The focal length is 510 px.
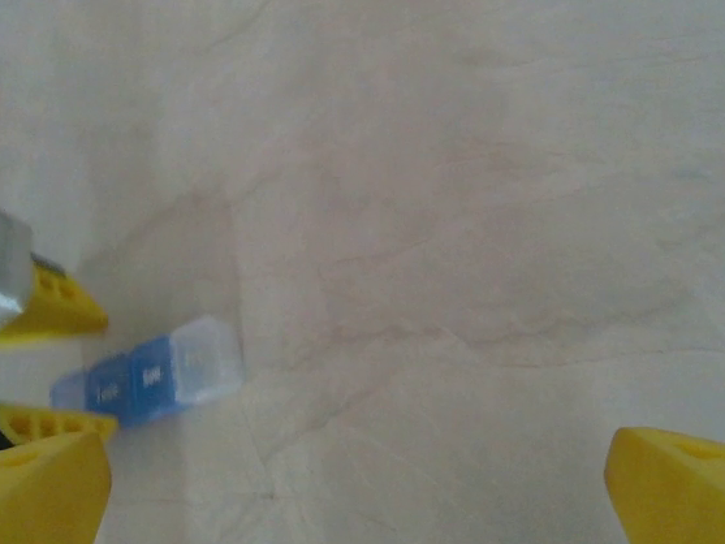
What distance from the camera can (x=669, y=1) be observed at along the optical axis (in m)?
0.245

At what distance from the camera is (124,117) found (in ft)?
1.225

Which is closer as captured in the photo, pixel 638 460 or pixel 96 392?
pixel 638 460

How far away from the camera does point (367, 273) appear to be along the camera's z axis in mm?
259

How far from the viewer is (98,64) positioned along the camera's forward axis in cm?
40.7

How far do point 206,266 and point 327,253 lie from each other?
0.079m

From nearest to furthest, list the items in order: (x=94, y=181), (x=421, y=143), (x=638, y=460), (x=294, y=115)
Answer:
(x=638, y=460) → (x=421, y=143) → (x=294, y=115) → (x=94, y=181)

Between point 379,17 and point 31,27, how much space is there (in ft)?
1.202

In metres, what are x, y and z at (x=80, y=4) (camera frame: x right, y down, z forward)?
(-0.255, -0.241, 0.448)

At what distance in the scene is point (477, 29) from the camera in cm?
28.1

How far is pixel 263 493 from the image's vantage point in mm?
243

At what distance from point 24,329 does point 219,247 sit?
108mm

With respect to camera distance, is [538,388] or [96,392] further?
[96,392]

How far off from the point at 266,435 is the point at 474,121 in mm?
191

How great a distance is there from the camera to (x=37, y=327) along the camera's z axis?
0.261 meters

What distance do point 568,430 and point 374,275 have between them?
11.1 centimetres

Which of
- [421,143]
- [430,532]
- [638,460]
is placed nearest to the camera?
[638,460]

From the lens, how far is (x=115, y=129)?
0.373 m

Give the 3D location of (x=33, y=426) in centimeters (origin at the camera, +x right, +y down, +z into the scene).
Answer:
(-13.7, 6.4, 20.8)

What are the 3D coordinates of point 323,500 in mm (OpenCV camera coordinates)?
(-18, 103, 232)

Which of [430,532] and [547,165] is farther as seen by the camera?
[547,165]

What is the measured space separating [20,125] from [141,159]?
0.162 meters

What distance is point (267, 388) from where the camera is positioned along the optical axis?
0.853ft
